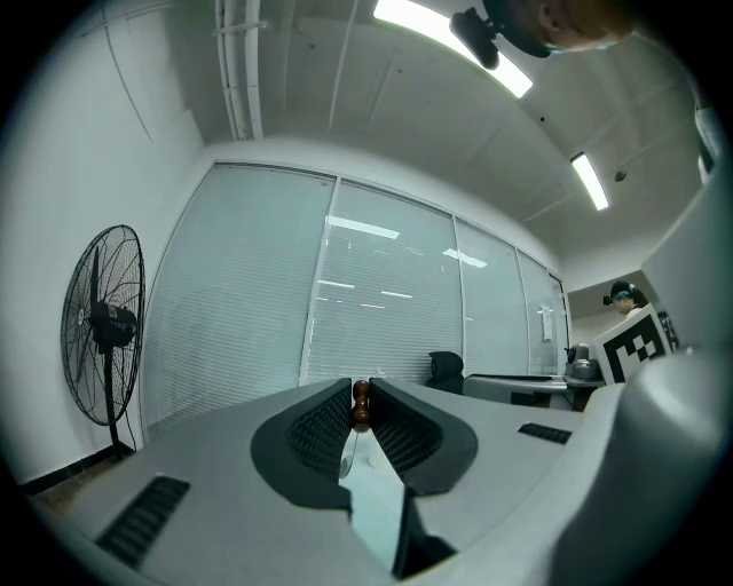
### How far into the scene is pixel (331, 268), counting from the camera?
104.5cm

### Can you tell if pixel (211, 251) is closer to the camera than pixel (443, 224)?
yes

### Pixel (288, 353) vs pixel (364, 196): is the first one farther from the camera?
no

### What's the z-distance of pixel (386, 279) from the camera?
113.1cm

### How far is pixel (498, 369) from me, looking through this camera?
124.5cm

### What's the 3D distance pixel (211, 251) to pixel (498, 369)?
238.9cm

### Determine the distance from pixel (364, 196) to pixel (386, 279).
71.2cm

